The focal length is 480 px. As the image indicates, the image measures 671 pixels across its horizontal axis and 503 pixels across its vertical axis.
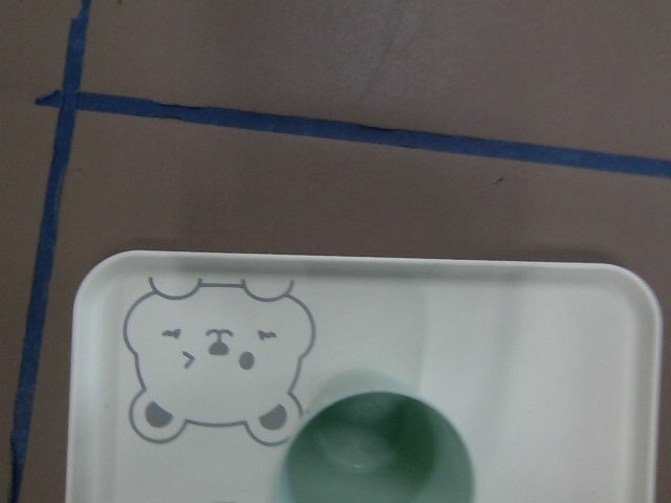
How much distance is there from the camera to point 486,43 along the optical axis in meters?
0.272

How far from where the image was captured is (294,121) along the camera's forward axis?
0.882ft

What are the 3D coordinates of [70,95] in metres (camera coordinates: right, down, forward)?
(-0.147, -0.085, 0.267)

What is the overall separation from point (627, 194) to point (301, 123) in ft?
0.614

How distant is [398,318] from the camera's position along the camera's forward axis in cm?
26.5

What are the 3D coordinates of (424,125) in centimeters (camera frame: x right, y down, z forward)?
(4.9, -7.0, 27.0)

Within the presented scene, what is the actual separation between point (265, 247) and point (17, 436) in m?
0.169

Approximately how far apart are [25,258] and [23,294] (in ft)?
0.066

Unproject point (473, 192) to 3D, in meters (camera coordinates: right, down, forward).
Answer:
(0.076, -0.032, 0.270)

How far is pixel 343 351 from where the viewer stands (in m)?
0.265

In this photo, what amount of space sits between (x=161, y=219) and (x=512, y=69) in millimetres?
212

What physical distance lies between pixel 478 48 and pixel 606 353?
18.4 cm

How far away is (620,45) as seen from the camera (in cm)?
27.3

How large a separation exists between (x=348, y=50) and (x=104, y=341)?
207 mm

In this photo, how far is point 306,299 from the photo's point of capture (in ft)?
0.868

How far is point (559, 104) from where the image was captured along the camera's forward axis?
10.71 inches

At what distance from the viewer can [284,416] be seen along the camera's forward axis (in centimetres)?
26.3

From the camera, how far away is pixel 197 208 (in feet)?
0.875
